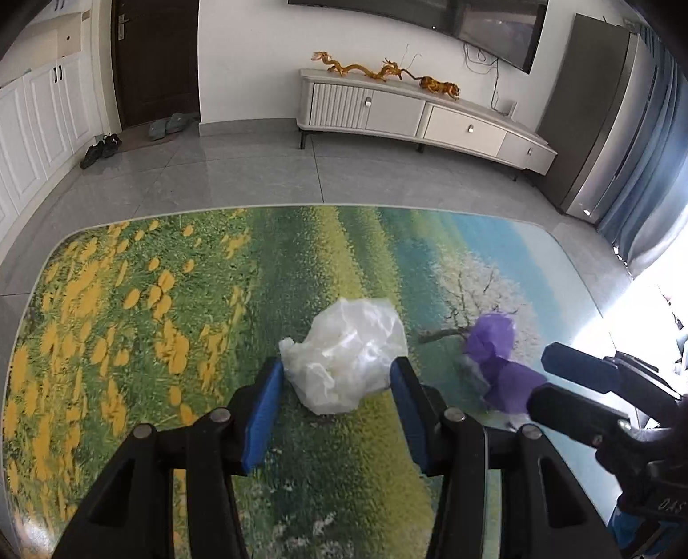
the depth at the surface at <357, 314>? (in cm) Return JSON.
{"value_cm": 13.1}
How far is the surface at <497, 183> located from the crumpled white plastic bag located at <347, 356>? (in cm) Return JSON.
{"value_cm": 181.4}
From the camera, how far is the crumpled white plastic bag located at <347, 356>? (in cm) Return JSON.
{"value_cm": 11.8}
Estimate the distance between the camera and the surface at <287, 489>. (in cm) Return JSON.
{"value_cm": 9.6}
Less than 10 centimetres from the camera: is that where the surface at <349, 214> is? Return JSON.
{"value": false}
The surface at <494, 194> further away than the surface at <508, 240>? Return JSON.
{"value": true}
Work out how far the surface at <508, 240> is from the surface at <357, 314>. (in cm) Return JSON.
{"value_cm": 20.5}
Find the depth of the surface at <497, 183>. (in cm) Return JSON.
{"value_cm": 148.9}
